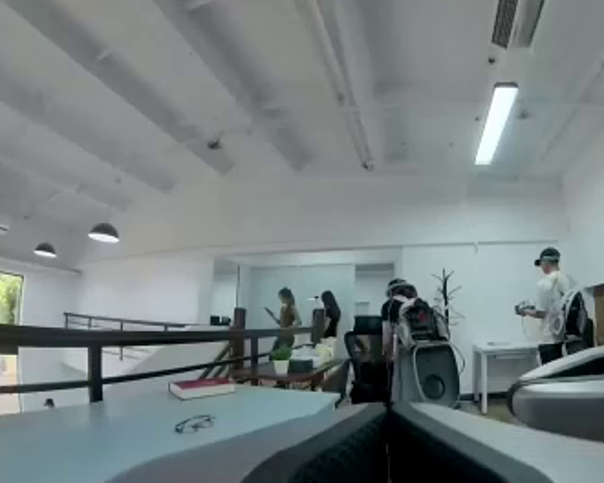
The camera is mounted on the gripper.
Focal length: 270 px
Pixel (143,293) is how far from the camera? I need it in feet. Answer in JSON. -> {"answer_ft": 19}
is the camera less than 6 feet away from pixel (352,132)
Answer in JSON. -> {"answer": false}
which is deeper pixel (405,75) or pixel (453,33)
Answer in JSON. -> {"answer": "pixel (405,75)"}
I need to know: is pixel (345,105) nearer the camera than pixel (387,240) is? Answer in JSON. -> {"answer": true}
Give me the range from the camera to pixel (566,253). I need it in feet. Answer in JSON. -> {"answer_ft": 9}
